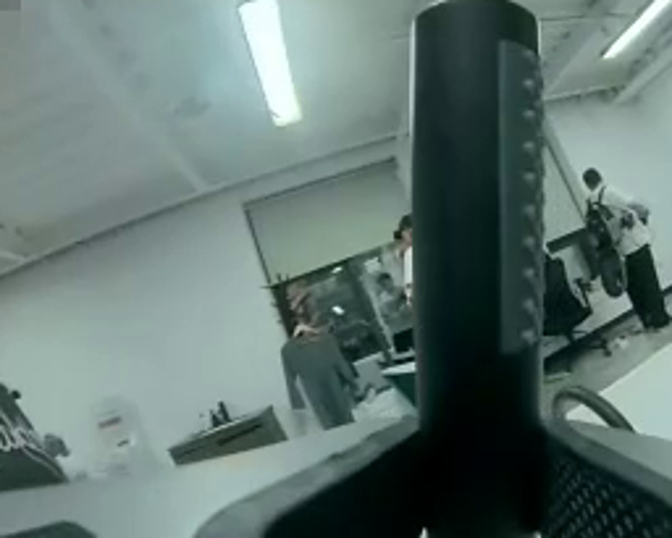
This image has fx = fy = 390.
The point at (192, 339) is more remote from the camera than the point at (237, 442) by 53cm.
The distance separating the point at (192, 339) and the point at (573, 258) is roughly 374cm.
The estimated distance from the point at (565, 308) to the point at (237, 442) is 290cm.
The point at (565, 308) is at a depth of 308cm.
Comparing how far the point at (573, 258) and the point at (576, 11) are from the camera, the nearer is the point at (576, 11).
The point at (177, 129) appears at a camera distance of 289cm.
